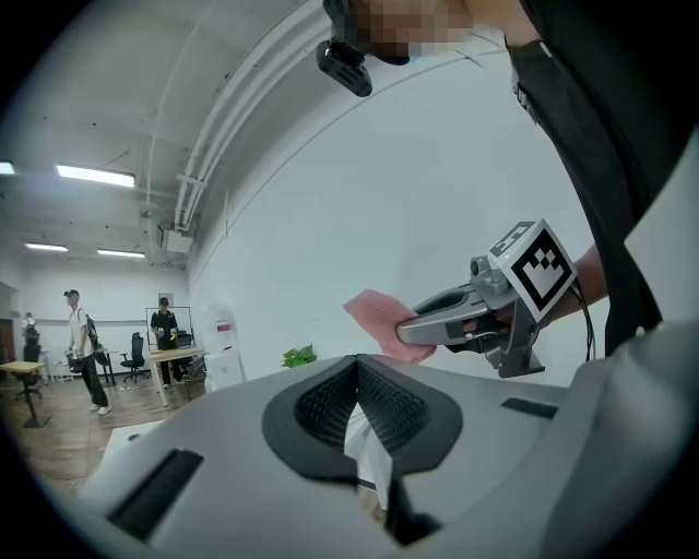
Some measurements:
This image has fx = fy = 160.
* **range to the cloth at (376, 320):** 19 centimetres
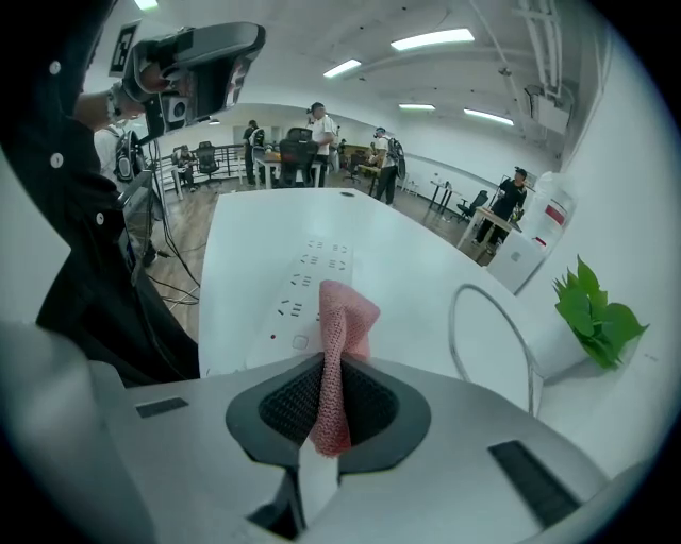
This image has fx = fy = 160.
* **range to point (280, 176):** 185 centimetres
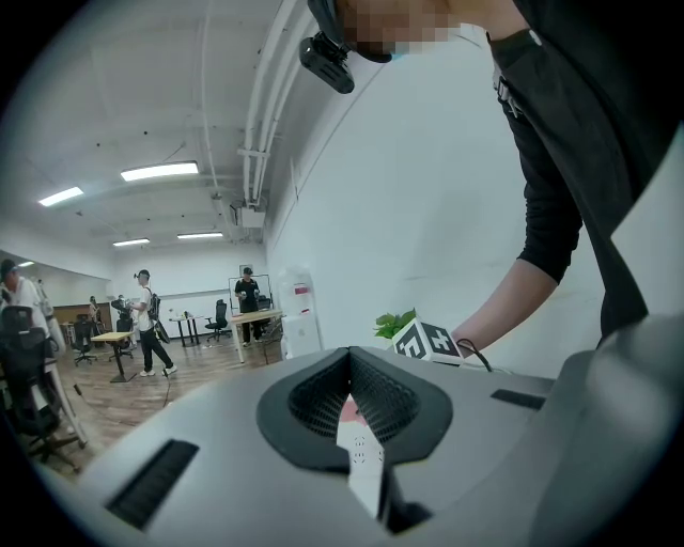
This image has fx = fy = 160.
* **range to point (340, 339):** 114 centimetres
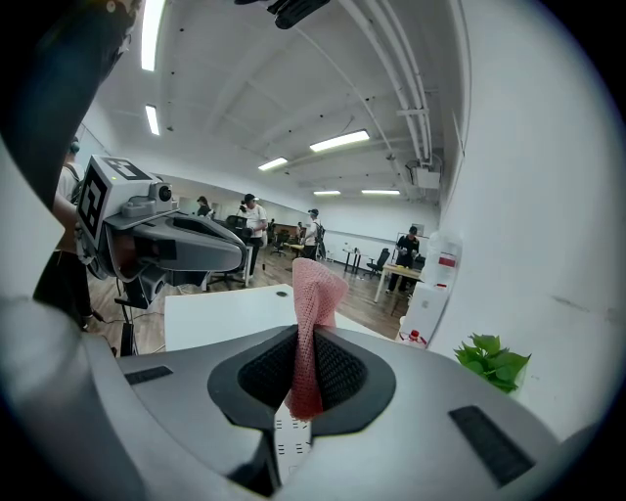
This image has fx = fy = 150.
* **range to the cloth at (311, 312):** 11 centimetres
